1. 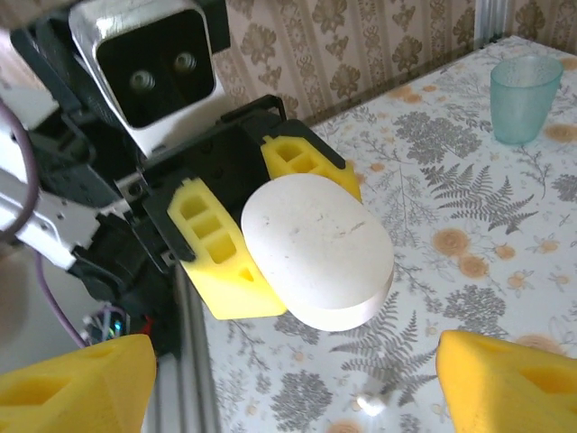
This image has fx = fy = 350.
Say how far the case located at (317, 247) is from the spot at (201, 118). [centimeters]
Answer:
10.5 centimeters
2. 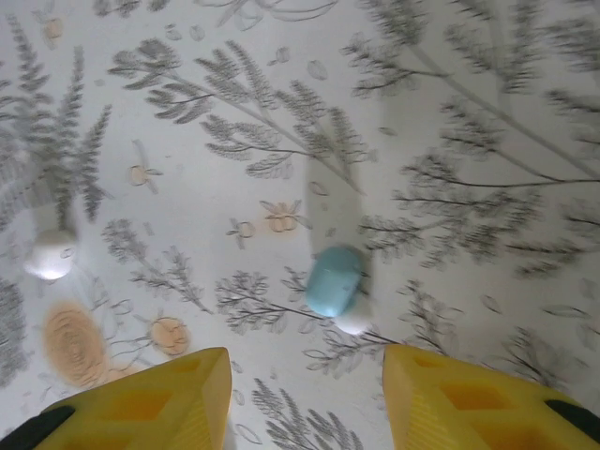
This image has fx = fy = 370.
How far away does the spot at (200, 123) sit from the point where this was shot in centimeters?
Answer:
13.1 centimeters
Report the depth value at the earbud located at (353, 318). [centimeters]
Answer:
11.5 centimeters
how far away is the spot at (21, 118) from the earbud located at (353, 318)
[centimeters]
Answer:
17.1 centimeters
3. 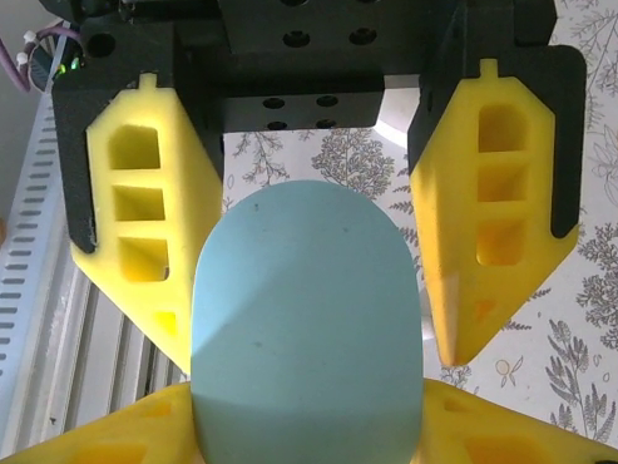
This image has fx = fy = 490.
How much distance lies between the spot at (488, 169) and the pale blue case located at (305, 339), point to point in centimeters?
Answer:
5.3 centimeters
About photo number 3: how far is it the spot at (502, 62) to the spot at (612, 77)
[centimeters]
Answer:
32.9 centimeters
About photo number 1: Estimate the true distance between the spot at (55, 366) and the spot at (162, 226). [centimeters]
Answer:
6.9 centimeters
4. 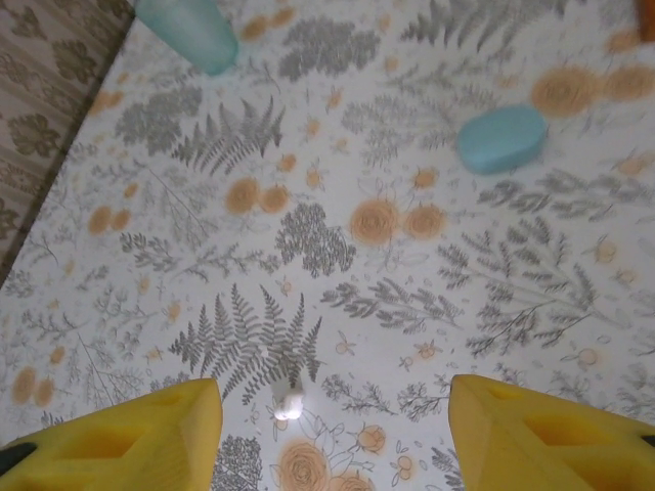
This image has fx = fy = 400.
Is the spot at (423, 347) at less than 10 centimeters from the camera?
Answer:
No
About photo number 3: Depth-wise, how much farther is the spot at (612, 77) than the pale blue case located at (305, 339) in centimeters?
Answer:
27.8 centimeters
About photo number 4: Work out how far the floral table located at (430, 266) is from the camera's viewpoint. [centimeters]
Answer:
29.6 centimeters
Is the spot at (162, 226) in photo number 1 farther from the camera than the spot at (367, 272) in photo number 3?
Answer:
Yes
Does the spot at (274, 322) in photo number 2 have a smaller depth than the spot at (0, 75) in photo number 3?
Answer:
Yes
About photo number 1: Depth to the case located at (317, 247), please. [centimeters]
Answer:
11.2 centimeters
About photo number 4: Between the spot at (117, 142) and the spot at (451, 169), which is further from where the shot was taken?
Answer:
The spot at (117, 142)
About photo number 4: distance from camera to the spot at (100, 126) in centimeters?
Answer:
57.1 centimeters
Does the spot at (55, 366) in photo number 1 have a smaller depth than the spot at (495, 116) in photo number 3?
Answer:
Yes
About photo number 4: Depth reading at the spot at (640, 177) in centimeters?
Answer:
25.8 centimeters
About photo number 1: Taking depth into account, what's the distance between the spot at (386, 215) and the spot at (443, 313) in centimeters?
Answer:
15.6 centimeters
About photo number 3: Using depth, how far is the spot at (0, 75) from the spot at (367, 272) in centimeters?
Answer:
47.9 centimeters
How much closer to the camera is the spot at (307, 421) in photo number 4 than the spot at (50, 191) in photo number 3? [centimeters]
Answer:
8.8 centimeters
